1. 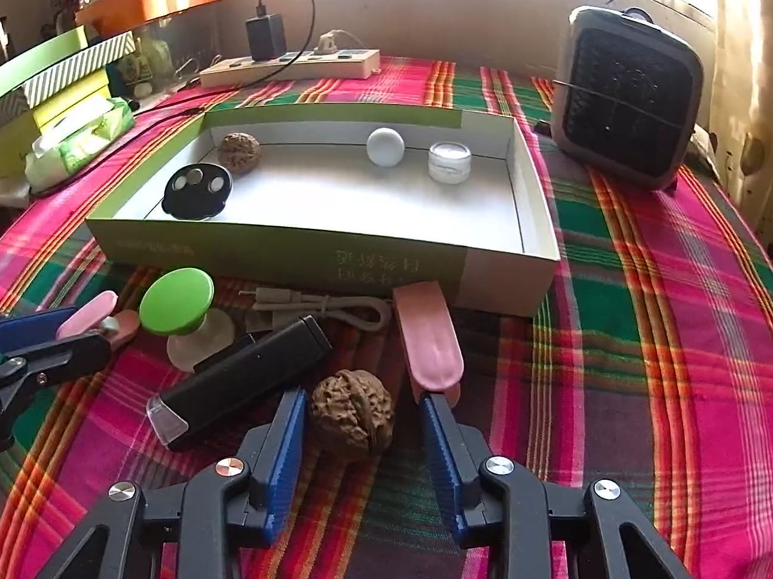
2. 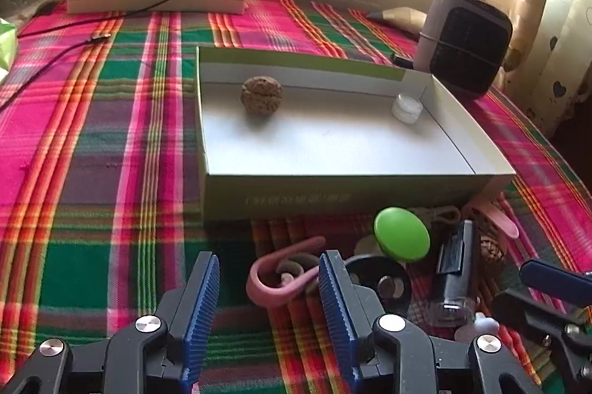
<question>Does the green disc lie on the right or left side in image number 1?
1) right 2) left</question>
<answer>2</answer>
